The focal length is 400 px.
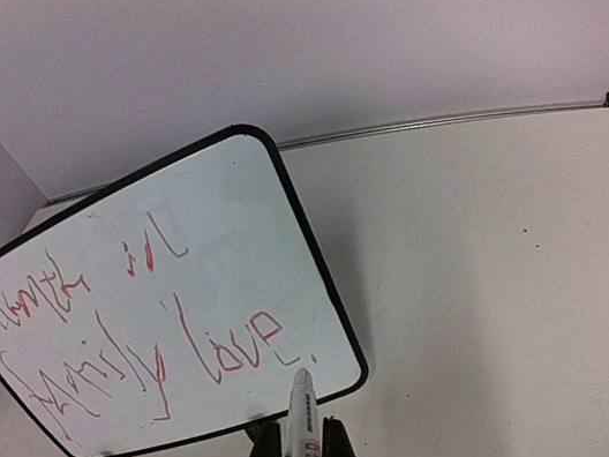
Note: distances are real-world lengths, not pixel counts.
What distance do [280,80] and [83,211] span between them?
1.300ft

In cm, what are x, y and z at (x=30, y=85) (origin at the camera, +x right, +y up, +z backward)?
(-51.1, 26.8, -58.5)

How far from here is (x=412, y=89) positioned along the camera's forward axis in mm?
518

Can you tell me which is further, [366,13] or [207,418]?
[366,13]

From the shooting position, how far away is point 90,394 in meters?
0.27

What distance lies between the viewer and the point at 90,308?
238 millimetres

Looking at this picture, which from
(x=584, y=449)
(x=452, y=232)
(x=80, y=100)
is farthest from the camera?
(x=80, y=100)

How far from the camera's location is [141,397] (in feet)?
0.89

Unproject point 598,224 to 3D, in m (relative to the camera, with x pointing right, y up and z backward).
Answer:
(0.292, 0.005, -0.320)

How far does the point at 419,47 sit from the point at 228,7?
0.840 feet

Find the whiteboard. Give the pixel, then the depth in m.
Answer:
[220,223], 0.224 m

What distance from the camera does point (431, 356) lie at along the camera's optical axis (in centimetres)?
29.9

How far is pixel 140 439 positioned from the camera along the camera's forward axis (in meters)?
0.29

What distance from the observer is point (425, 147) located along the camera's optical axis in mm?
476

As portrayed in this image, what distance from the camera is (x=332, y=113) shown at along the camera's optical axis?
0.57 m

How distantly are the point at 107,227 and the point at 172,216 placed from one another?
4.2 centimetres

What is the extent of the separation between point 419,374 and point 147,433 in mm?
232

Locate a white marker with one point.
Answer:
[302, 413]

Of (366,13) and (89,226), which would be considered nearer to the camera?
(89,226)
